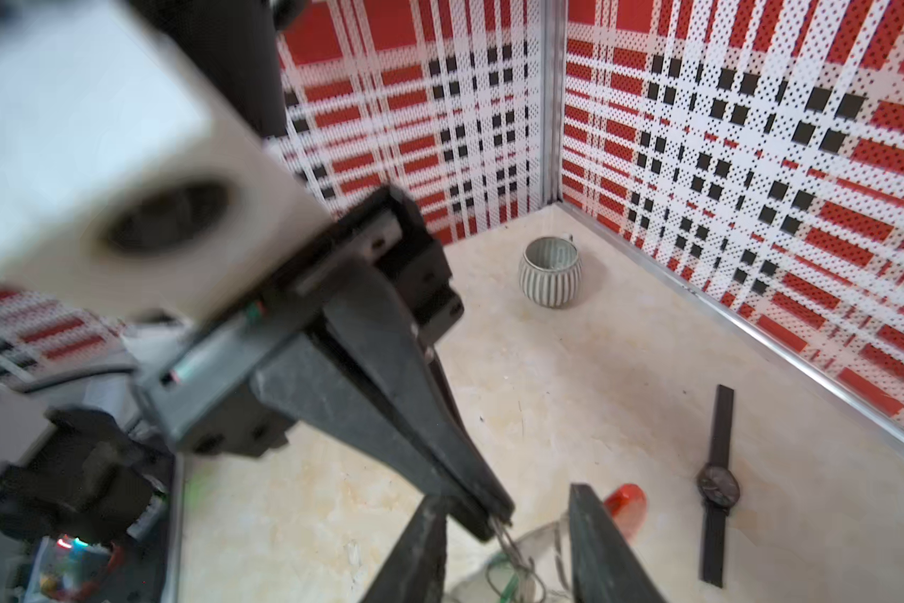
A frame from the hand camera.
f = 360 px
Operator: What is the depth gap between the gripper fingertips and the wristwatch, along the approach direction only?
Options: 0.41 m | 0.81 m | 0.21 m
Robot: 0.21 m
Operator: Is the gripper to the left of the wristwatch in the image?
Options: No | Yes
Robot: Yes
